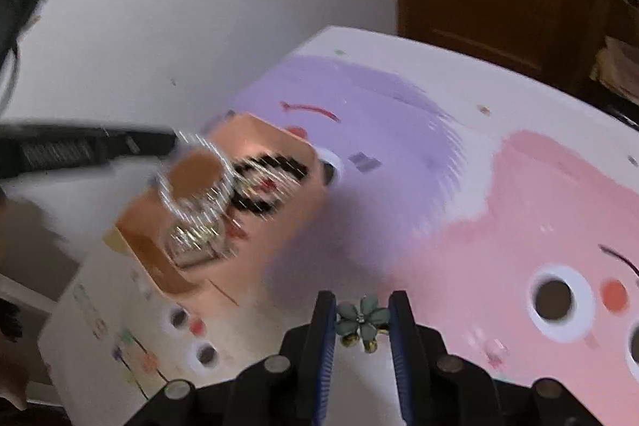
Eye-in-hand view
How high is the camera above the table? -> 24.8 cm.
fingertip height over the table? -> 12.0 cm.
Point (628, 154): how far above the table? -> 0.0 cm.
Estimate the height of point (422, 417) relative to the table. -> 16.7 cm.
